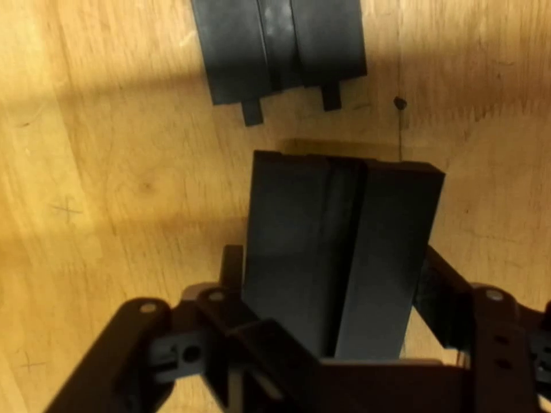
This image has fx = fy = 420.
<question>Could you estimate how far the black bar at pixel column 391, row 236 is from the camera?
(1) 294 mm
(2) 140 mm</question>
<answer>2</answer>
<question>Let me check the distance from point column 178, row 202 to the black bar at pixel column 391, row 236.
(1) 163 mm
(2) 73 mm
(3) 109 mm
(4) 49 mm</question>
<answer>3</answer>
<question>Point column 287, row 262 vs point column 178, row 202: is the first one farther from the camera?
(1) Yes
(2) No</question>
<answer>2</answer>
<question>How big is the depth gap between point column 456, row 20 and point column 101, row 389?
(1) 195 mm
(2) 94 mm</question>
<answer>2</answer>
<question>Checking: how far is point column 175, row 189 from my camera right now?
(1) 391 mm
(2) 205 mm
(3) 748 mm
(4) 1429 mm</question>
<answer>2</answer>
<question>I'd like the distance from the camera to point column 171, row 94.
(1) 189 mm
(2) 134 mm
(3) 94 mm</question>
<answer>1</answer>
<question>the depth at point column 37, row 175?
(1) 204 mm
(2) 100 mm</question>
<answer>1</answer>
